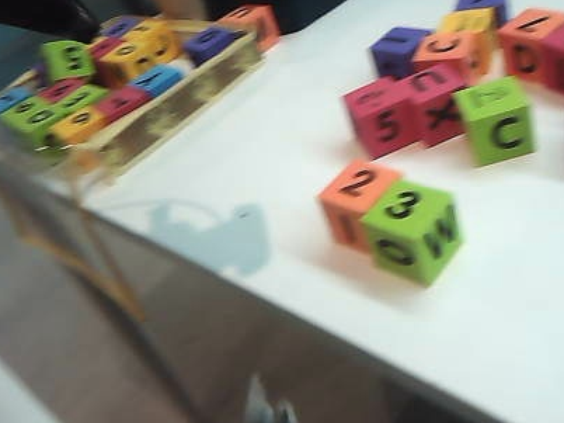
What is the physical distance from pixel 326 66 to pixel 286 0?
13.6cm

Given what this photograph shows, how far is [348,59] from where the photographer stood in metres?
0.761

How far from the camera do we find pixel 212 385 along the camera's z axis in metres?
1.436

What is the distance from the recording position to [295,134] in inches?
26.49

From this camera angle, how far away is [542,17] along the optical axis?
0.589m

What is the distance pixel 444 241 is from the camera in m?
0.453

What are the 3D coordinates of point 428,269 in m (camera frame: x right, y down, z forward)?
(0.104, 0.041, 0.449)

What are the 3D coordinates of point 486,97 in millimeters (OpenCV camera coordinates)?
(172, -96, 522)

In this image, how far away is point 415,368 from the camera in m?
0.412

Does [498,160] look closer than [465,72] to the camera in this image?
Yes

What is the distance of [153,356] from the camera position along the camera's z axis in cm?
116.3

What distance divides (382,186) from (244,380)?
40.30 inches

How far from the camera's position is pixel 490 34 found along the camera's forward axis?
24.84 inches

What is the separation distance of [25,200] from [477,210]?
62.7cm

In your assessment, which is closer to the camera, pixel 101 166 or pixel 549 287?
pixel 549 287

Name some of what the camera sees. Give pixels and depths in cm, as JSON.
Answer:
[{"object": "scattered foam letter cubes", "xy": [497, 124], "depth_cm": 50.7}]

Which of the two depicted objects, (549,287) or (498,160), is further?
(498,160)

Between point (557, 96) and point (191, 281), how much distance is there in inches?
50.09
